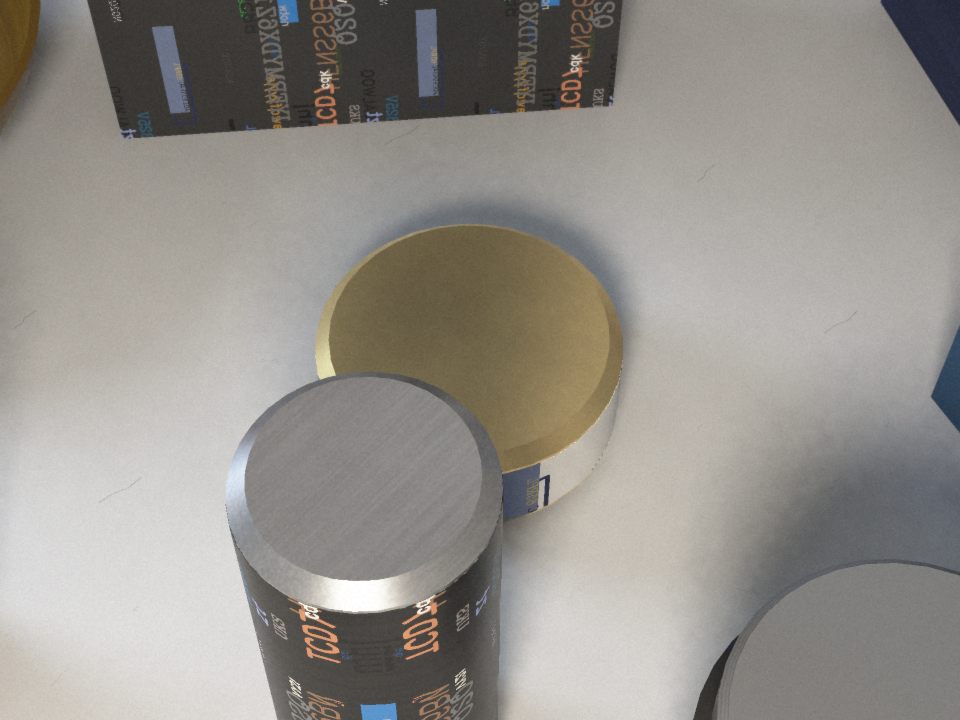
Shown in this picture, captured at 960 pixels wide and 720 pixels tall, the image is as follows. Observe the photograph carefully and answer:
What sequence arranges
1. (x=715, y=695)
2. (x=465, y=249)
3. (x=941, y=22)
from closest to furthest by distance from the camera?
(x=715, y=695) < (x=465, y=249) < (x=941, y=22)

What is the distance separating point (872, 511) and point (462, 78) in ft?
0.621

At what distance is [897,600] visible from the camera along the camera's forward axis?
1.092ft

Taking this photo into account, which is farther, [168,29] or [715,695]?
[168,29]

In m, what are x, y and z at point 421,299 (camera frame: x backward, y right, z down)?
(-0.462, -0.016, -0.017)

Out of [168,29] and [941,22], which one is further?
[941,22]

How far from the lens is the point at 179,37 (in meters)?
0.508

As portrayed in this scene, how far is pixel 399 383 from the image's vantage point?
32.6cm

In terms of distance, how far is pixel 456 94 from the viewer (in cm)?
53.9

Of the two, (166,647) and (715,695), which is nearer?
(715,695)

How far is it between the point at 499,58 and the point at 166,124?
11.0 centimetres

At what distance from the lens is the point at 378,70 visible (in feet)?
1.730

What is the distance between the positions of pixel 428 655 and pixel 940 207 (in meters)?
0.277

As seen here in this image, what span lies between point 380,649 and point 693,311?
0.711ft

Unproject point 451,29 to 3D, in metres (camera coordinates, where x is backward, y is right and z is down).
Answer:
(-0.516, -0.009, -0.103)

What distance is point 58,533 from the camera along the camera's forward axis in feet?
1.506

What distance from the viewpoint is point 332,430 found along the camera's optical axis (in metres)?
0.320

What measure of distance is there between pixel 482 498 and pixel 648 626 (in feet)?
0.479

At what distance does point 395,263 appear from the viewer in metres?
0.469

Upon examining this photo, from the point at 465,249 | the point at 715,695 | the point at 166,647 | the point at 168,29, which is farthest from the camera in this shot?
the point at 168,29

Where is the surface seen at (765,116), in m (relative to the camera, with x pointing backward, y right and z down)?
(-0.549, 0.094, -0.081)

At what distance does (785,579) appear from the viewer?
451 mm
